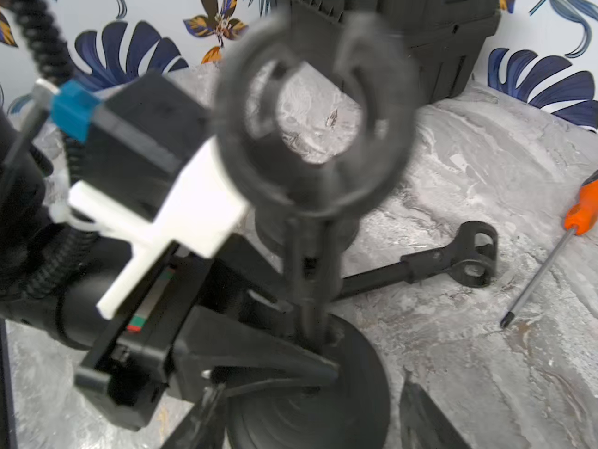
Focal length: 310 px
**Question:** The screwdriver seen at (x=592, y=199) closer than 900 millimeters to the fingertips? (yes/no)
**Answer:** Yes.

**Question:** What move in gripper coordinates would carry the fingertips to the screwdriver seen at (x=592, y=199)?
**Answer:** 295 millimeters right; 37 millimeters down; 251 millimeters forward.

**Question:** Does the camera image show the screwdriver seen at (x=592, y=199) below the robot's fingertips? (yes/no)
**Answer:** No.

